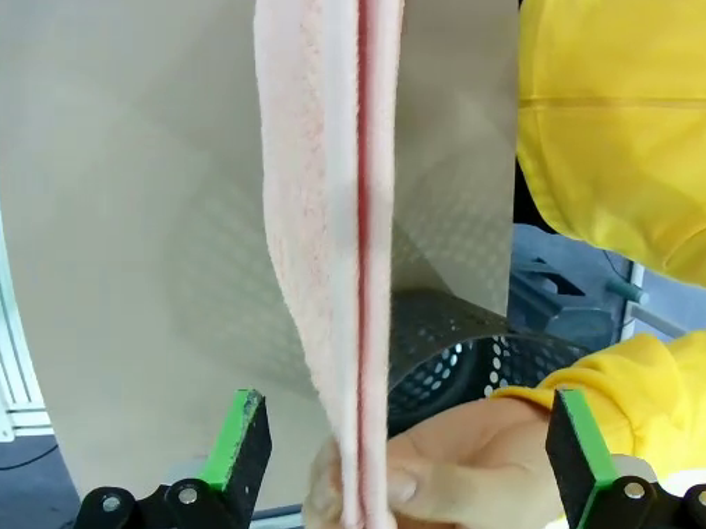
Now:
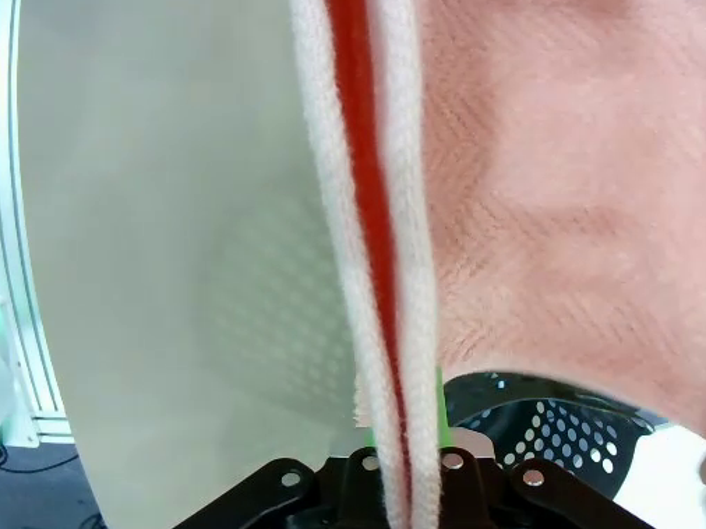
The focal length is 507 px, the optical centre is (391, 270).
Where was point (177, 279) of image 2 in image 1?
[147, 257]
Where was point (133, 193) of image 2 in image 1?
[103, 175]
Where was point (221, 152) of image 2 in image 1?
[185, 134]
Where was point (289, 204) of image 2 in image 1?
[250, 180]
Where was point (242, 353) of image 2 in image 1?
[210, 326]
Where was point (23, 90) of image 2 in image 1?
out of view
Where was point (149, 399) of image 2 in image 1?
[123, 377]
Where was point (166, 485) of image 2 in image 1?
[142, 464]
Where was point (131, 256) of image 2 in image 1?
[103, 236]
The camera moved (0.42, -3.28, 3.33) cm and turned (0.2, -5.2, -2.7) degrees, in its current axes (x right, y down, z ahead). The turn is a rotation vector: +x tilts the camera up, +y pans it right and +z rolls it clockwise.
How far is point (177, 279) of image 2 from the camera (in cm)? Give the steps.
Match in image 1: (147, 257)
Lens distortion: too large to triangulate
Depth by eye ≈ 48.0 cm
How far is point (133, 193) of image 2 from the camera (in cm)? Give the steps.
Match in image 1: (103, 175)
Lens distortion: too large to triangulate
Depth by eye ≈ 44.5 cm
